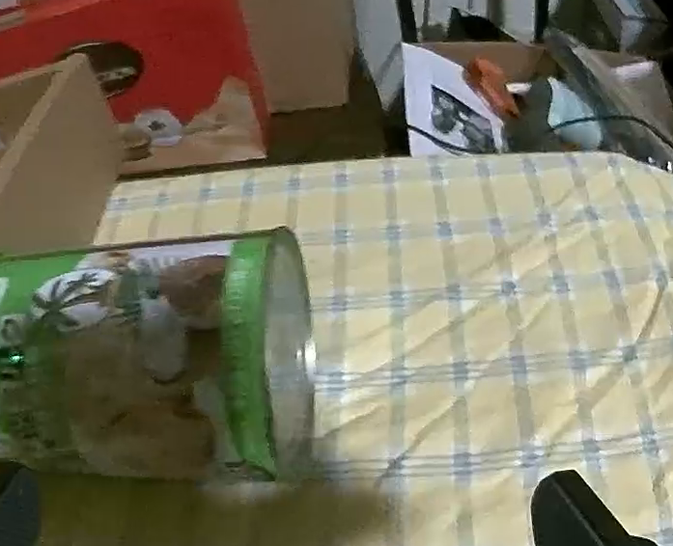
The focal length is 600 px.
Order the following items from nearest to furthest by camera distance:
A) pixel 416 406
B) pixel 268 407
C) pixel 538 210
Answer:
pixel 268 407 < pixel 416 406 < pixel 538 210

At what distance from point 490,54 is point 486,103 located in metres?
0.069

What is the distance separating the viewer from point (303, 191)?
364 millimetres

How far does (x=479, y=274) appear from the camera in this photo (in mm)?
305

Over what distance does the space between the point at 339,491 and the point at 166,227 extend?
202 mm

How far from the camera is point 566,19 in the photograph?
37.60 inches

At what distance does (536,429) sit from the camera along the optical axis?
9.63 inches

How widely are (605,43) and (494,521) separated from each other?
818mm

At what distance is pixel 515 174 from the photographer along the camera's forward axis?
35.2 cm

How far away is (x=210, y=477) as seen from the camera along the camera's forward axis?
0.665 ft

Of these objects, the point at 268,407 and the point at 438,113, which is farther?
the point at 438,113

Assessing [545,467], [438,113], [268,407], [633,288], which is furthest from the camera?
[438,113]

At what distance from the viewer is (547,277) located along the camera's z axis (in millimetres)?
298

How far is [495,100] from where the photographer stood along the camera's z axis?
2.182ft

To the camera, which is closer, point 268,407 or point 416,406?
point 268,407

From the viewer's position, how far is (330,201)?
1.164 feet

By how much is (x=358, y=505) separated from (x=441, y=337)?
9.2 centimetres

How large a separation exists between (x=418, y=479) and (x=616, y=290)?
5.66 inches

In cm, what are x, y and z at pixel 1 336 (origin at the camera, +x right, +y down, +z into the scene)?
(-12.2, 2.3, 19.2)

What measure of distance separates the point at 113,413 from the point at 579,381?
20.1 cm

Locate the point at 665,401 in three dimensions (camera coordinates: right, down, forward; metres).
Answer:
(0.154, 0.058, 0.241)

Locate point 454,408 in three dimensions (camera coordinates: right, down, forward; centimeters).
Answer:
(5.3, 6.0, 25.7)

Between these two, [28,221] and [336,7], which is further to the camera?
[336,7]
